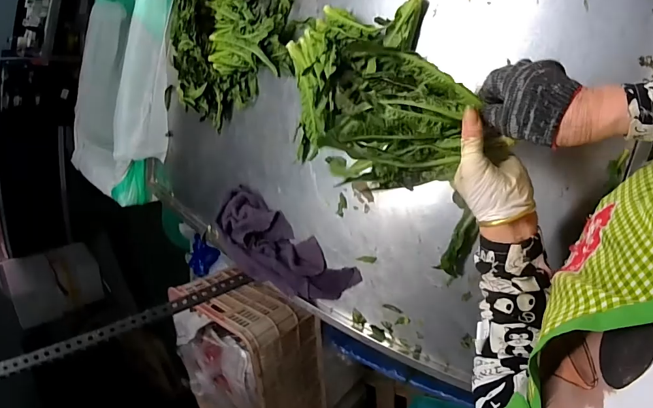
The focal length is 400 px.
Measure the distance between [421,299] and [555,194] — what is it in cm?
28.5

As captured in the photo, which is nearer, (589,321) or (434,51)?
(589,321)

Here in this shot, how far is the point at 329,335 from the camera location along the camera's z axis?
1279 mm

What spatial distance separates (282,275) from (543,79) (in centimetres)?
59.5

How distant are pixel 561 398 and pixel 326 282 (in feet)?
1.771

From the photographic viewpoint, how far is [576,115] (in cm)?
29.1

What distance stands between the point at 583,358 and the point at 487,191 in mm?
190

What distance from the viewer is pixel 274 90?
0.736 m

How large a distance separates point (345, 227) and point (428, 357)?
26.7 cm

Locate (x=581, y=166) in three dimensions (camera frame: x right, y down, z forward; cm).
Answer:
(34.1, -4.4, 45.9)

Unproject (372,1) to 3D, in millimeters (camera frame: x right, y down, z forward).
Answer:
(58, -317, 576)

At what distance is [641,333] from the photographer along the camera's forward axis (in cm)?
16.9

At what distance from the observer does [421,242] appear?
615 millimetres

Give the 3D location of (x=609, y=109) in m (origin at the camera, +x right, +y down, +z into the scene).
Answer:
(0.243, -0.078, 0.277)

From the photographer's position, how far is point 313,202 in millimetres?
722

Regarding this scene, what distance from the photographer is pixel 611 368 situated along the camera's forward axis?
18.3 centimetres

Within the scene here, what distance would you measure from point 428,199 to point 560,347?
38.9 centimetres

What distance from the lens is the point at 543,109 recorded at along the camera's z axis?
0.303 meters

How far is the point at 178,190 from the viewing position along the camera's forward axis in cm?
101.5
